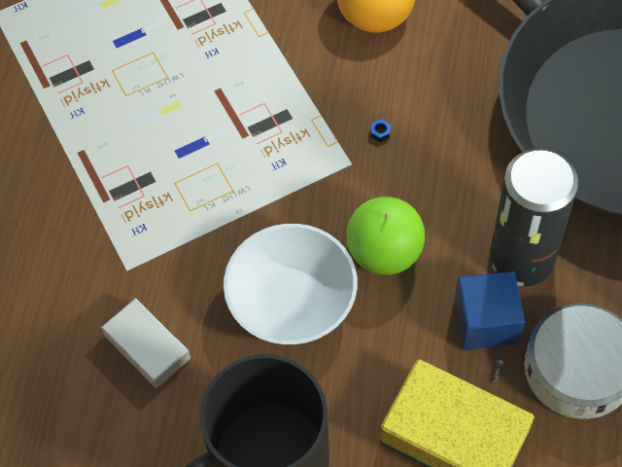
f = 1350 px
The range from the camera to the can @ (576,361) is 101.8 cm.
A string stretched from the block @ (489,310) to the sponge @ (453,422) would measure 9.2 cm.
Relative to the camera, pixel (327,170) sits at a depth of 114.1 cm.
